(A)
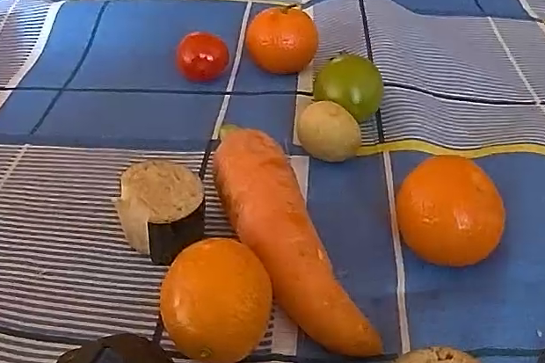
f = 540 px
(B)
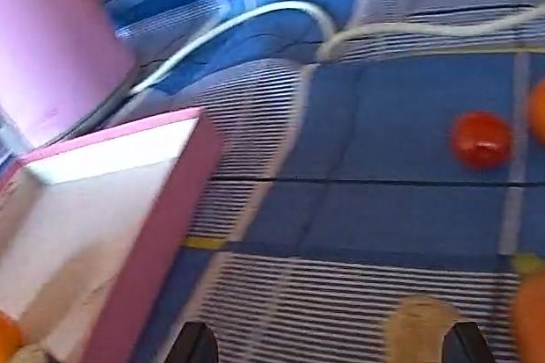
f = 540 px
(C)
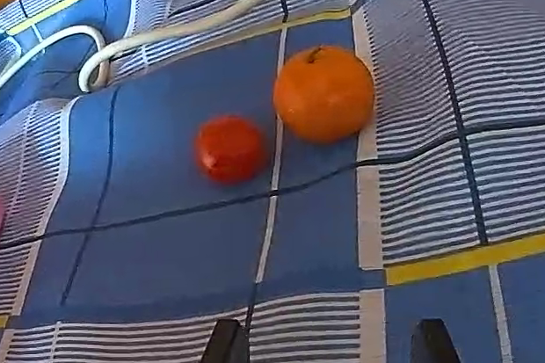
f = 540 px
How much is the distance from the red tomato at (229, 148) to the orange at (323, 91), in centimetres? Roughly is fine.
That's roughly 4 cm.
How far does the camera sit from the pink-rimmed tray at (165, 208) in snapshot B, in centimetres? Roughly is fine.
26 cm, roughly.
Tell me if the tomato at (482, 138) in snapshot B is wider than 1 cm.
yes
